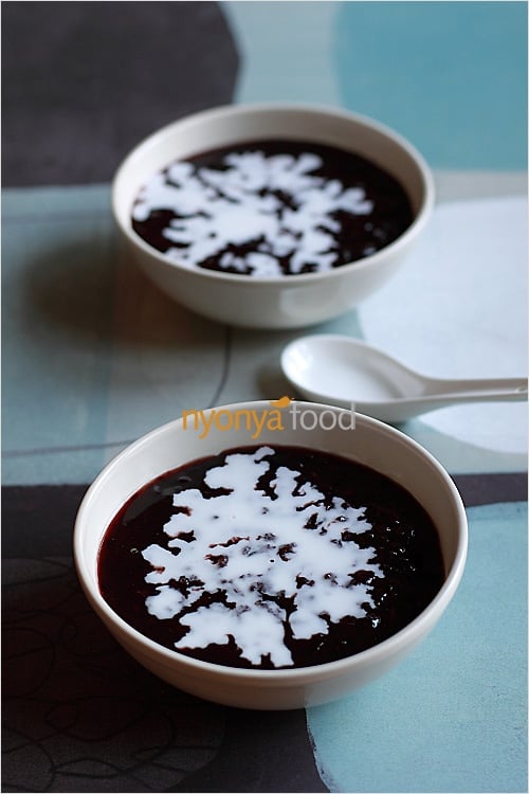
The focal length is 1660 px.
**Question:** Can you measure the black sticky rice dessert at column 270, row 557 to the white ceramic bowl at column 341, row 443? Report lengths in inches. No need to be exact. Digits only.
**Answer:** 2

**Question:** What's the z-distance of the bowl rim at column 276, row 673 from the camera? Report lengths in inches. No need to be exact. Digits only.
**Answer:** 18

**Question:** how far between the bowl rim at column 276, row 673 and the spot at column 18, row 416
Report lengths in inches. No need to be exact. Digits only.
**Answer:** 8

**Question:** Less than 51 in between the lens and the white ceramic bowl at column 341, row 443?
**Answer:** Yes

**Question:** depth of the spot at column 292, row 311
Report lengths in inches. No need to be exact. Digits only.
**Answer:** 24

**Question:** Depth reading at the black sticky rice dessert at column 270, row 557? Report lengths in inches. No need to be exact. Digits only.
**Answer:** 20

**Question:** the depth at the spot at column 18, row 416? Report lengths in inches. No need to be exact. Digits only.
**Answer:** 24

